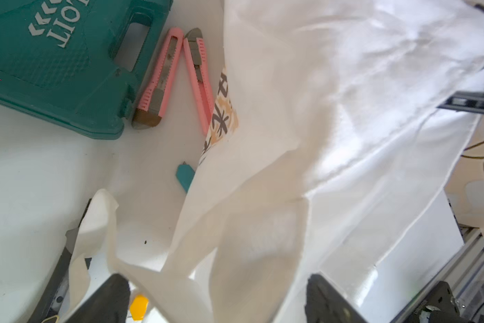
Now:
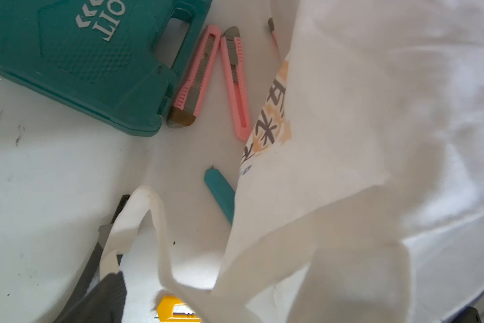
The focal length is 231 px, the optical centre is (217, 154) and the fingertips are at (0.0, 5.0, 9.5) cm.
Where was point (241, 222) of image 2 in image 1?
[189, 206]
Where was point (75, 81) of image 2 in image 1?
[30, 88]
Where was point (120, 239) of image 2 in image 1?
[87, 243]
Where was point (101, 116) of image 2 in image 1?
[60, 122]
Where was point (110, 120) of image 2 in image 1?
[71, 125]
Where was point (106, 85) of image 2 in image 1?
[63, 90]
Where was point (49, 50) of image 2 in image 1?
[1, 59]
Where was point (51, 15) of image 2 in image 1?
[3, 24]
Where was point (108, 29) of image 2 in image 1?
[62, 36]
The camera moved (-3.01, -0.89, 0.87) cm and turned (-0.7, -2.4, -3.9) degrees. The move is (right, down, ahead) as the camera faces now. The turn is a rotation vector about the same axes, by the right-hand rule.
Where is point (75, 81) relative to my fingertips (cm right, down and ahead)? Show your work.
In image 1: (30, 88)
Lens distortion: small
Corrected for the turn = (30, 88) rotated by (0.7, 2.4, 3.9) degrees = (50, 75)
Parallax in x = 50 − 75 = -25 px
Pixels from centre = 50 − 217 = -167 px
Depth = (focal length × move right − pixels from centre × move ahead) ÷ parallax = (231 × (-3.01) − (-167) × 0.87) ÷ (-25) = (-695.31 − (-145.29)) ÷ (-25) = -550.02 ÷ (-25) = 22.0 cm
Right of the camera ≈ -13.6 cm
Down from the camera ≈ -6.5 cm
Offset = (right, down, depth) − fingertips = (-13.6, -6.5, 22.0) − (0.0, 5.0, 9.5) = (-13.6, -11.5, 12.5) cm
Would closing now pinch that exact spot? no
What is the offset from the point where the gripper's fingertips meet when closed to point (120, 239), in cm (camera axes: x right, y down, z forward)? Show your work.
In image 1: (87, 243)
Lens distortion: small
Corrected for the turn = (87, 243) rotated by (0.7, 2.4, 3.9) degrees = (95, 229)
Parallax in x = 95 − 120 = -25 px
Pixels from centre = 95 − 217 = -122 px
Depth = (focal length × move right − pixels from centre × move ahead) ÷ parallax = (231 × (-3.01) − (-122) × 0.87) ÷ (-25) = (-695.31 − (-106.14)) ÷ (-25) = -589.17 ÷ (-25) = 23.6 cm
Right of the camera ≈ -9.9 cm
Down from the camera ≈ 8.1 cm
Offset = (right, down, depth) − fingertips = (-9.9, 8.1, 23.6) − (0.0, 5.0, 9.5) = (-9.9, 3.1, 14.1) cm
Would closing now pinch that exact spot? no
